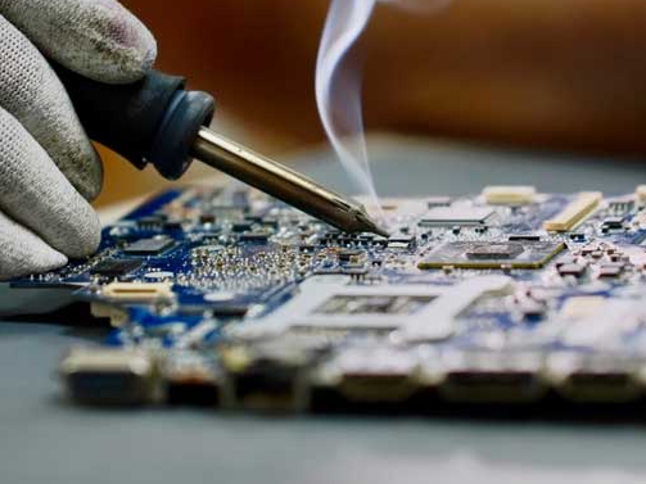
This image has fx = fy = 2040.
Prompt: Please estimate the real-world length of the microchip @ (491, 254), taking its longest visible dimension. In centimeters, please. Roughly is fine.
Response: Roughly 3 cm

